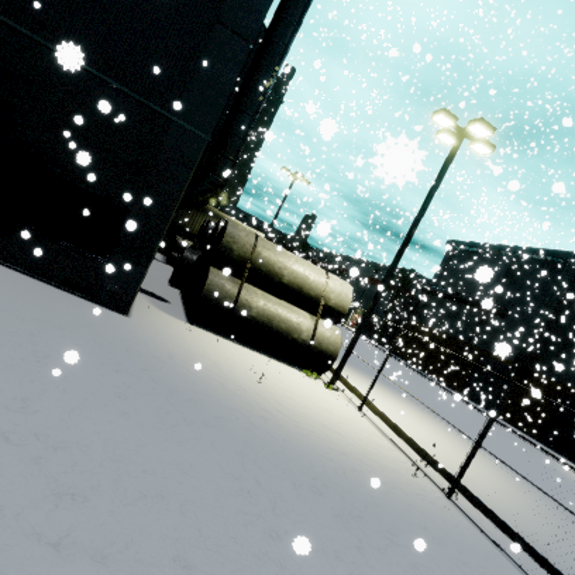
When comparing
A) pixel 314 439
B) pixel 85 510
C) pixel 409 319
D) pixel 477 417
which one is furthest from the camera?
pixel 409 319

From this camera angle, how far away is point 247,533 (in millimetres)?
4968

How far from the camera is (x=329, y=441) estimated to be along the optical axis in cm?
978

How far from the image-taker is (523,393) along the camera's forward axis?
37.5 meters

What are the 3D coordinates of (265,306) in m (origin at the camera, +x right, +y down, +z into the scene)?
(-0.77, 0.74, 15.76)

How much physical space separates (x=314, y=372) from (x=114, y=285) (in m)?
7.50

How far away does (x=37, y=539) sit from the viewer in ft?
11.5

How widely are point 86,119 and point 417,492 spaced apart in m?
11.5

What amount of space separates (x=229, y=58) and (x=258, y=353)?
8.97 metres

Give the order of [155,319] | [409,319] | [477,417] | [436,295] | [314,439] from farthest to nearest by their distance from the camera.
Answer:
[409,319]
[436,295]
[477,417]
[155,319]
[314,439]

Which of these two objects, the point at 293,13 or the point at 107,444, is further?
the point at 293,13

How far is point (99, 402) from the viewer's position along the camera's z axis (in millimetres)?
6403

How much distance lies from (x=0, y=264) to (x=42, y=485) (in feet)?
28.0

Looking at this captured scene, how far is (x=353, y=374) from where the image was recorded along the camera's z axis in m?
21.0

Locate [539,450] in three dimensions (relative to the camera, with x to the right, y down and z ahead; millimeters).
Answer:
(17806, 11657, 31196)

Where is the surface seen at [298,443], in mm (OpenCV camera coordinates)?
(208, 3132, 8726)

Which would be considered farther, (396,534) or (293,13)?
(293,13)

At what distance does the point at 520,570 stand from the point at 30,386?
8824mm

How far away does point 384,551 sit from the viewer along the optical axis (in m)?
6.09

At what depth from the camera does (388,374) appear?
31852 millimetres

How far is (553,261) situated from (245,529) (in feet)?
147

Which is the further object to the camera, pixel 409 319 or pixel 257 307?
pixel 409 319

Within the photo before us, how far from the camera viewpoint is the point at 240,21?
11.6 metres
